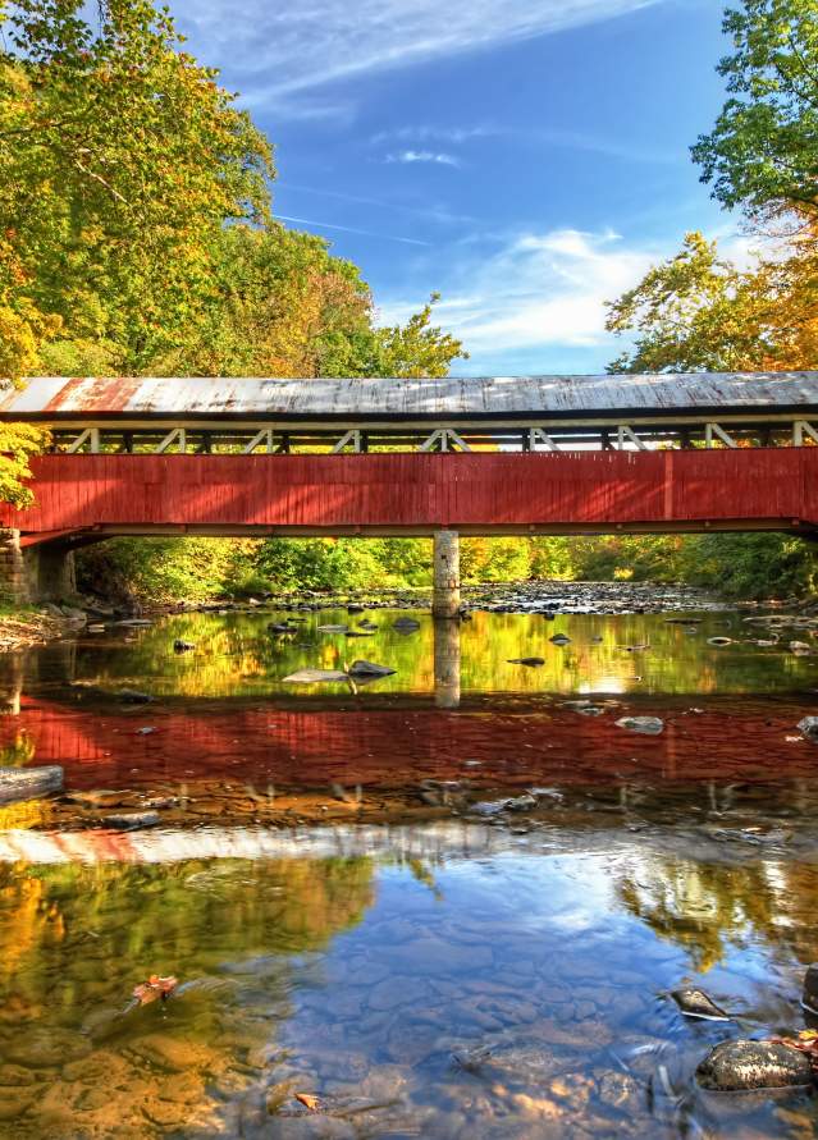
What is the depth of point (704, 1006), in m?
3.232
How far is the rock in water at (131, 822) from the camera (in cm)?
562.1
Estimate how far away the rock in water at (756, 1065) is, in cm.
280.7
